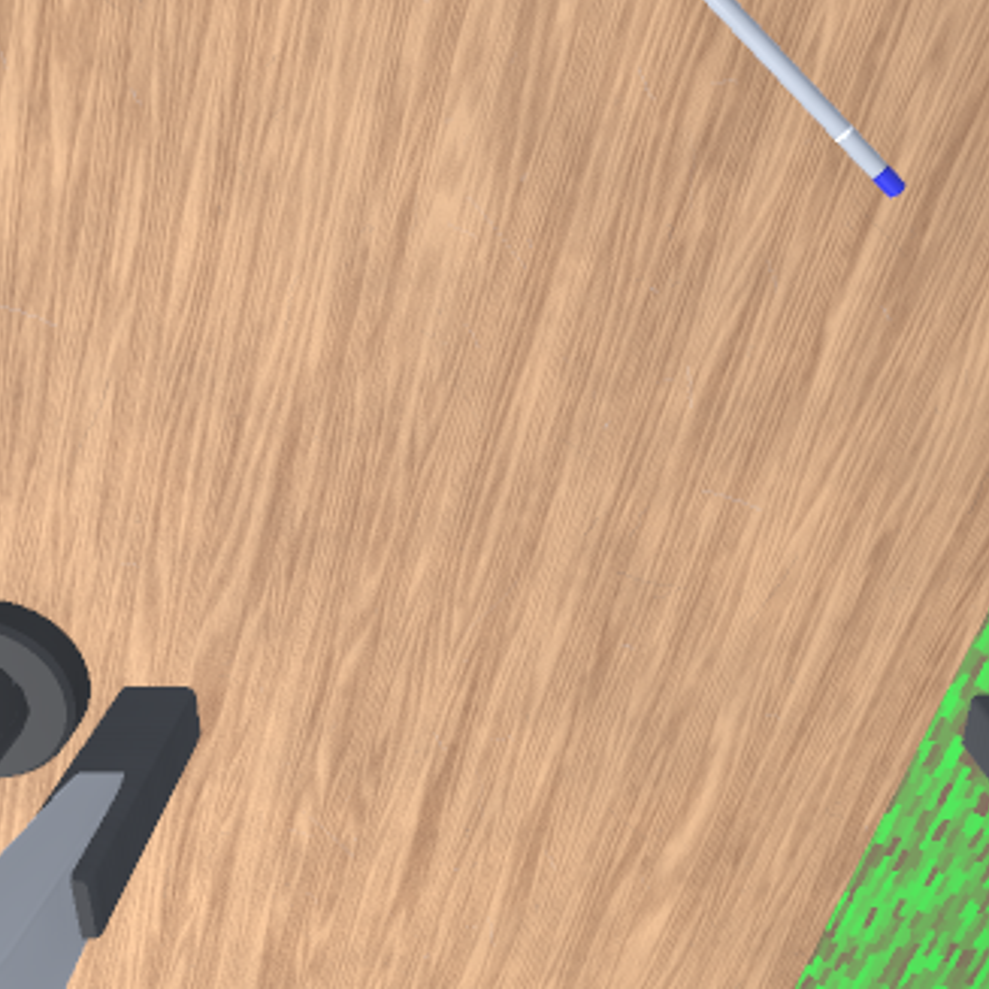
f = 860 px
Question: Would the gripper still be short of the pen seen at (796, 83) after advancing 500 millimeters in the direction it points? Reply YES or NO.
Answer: NO

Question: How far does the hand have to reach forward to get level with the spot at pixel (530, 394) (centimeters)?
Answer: Approx. 27.6 centimeters.

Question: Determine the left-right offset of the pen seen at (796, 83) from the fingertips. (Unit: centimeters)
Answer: Roughly 10.5 centimeters to the right.

